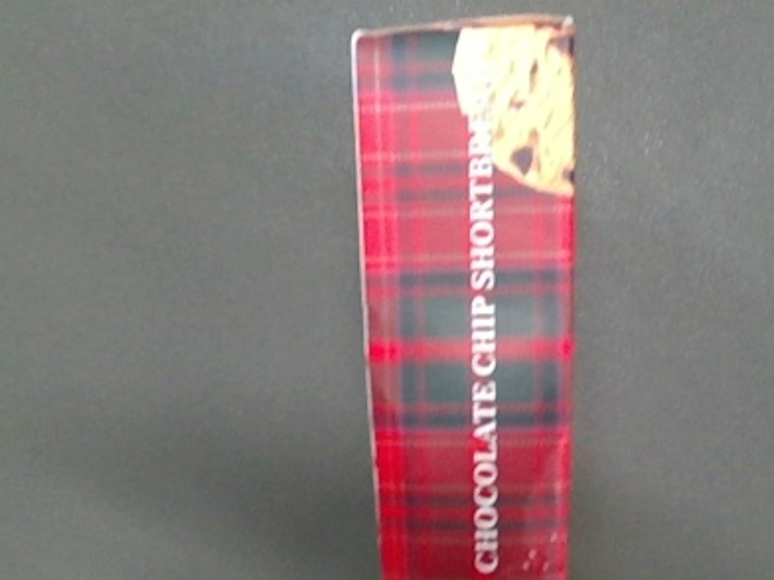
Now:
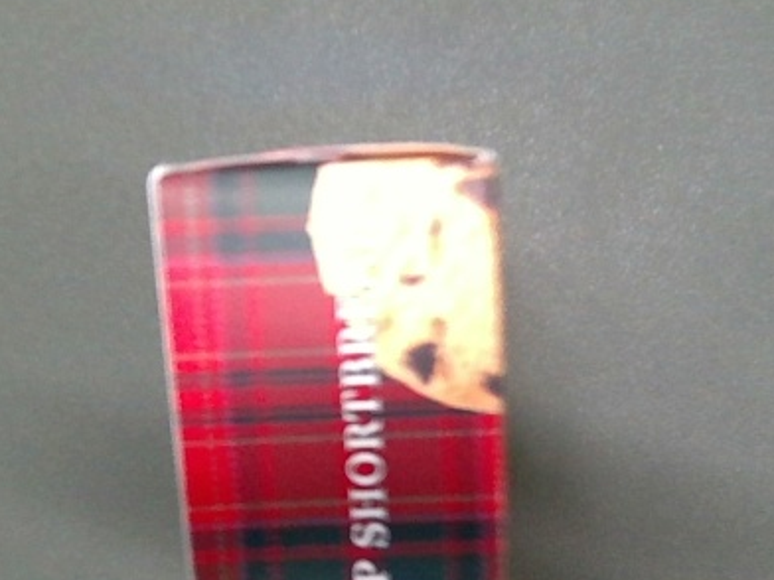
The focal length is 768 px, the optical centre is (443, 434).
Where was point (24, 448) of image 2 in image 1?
[217, 270]
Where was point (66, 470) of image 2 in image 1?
[249, 290]
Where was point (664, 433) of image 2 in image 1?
[724, 298]
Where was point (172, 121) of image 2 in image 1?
[367, 18]
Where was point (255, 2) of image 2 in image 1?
out of view
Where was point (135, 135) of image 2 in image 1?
[336, 26]
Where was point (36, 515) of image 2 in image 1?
[220, 325]
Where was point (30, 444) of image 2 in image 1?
[223, 267]
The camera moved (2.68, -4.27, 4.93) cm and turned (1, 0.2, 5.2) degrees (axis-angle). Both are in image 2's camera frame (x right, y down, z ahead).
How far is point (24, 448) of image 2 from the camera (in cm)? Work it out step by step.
Match in image 1: (217, 270)
Lens distortion: small
With the camera's turn undone = (217, 270) rotated by (-1, -0.2, -5.2) degrees = (202, 305)
Disparity in x = 202 - 24 = 178 px
Pixels from centre = 202 - 443 = -241 px
Depth = (focal length · move right - pixels from centre · move ahead) / disparity = (768 · 2.68 - (-241) · 4.93) / 178 = (2058.24 - (-1188.13)) / 178 = 3246.37 / 178 = 18.2 cm
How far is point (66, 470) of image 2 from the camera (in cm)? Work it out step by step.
Match in image 1: (249, 290)
Lens distortion: small
With the camera's turn undone = (249, 290) rotated by (-1, -0.2, -5.2) degrees = (235, 322)
Disparity in x = 235 - 66 = 169 px
Pixels from centre = 235 - 443 = -208 px
Depth = (focal length · move right - pixels from centre · move ahead) / disparity = (768 · 2.68 - (-208) · 4.93) / 169 = (2058.24 - (-1025.44)) / 169 = 3083.68 / 169 = 18.2 cm
